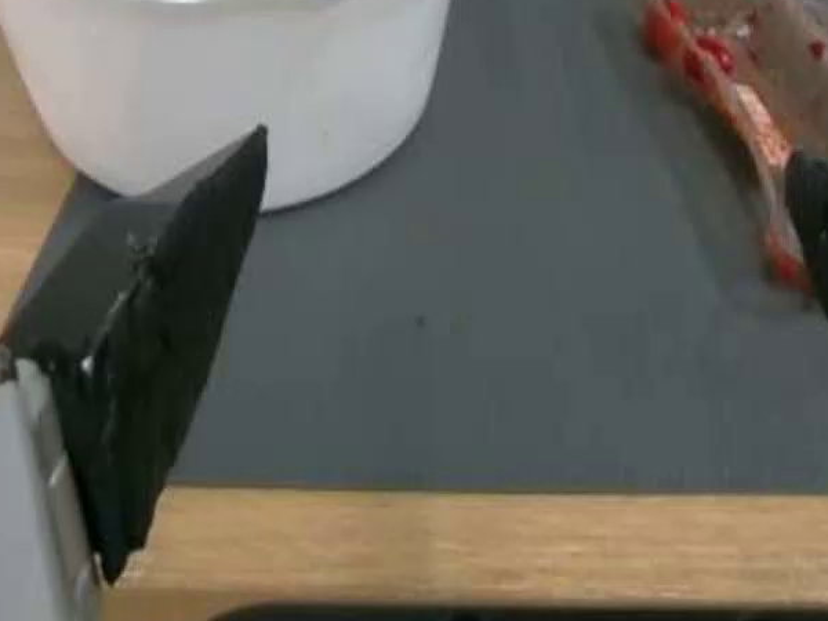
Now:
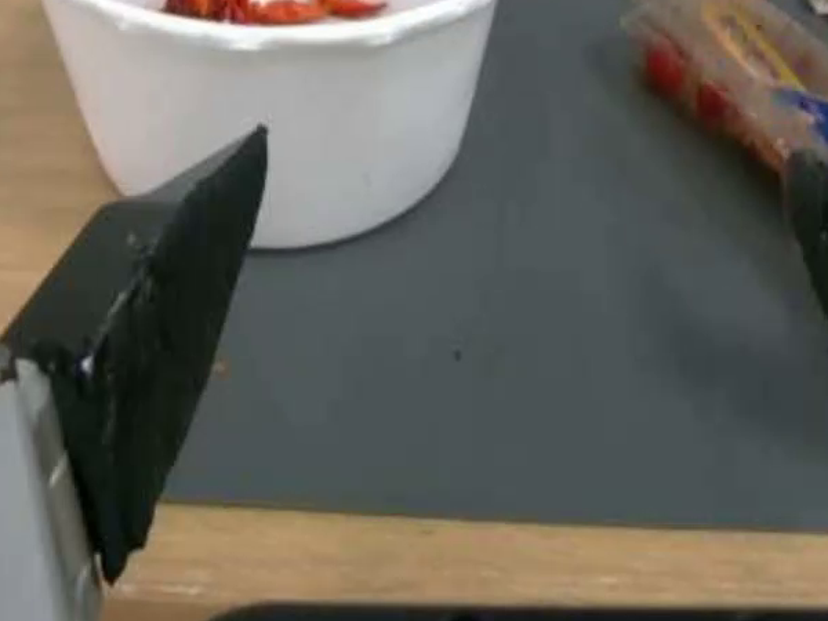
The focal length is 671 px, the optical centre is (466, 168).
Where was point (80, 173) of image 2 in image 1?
[24, 139]
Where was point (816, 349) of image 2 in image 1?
[791, 305]
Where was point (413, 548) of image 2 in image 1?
[372, 522]
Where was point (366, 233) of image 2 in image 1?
[327, 196]
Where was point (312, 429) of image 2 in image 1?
[267, 402]
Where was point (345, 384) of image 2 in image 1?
[303, 353]
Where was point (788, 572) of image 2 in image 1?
[761, 533]
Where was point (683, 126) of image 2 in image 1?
[659, 78]
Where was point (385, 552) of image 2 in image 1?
[343, 528]
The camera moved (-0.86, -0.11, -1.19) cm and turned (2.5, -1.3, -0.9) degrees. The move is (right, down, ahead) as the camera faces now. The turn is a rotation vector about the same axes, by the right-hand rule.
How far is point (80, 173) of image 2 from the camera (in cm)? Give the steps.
Same point in image 1: (24, 139)
Lens distortion: small
Without the rotation = (24, 139) rotated by (-2.5, 1.3, 0.9) degrees = (46, 162)
Parallax in x = 46 - 80 = -34 px
Pixels from centre = 46 - 466 = -420 px
Depth = (focal length * move right - pixels from centre * move ahead) / parallax = (671 * (-0.86) - (-420) * (-1.19)) / (-34) = (-577.06 - 499.8) / (-34) = -1076.86 / (-34) = 31.7 cm
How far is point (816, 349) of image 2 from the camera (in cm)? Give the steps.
Same point in image 1: (791, 305)
Lens distortion: small, but non-square pixels can throw off triangulation
Estimated depth ~ 29.0 cm
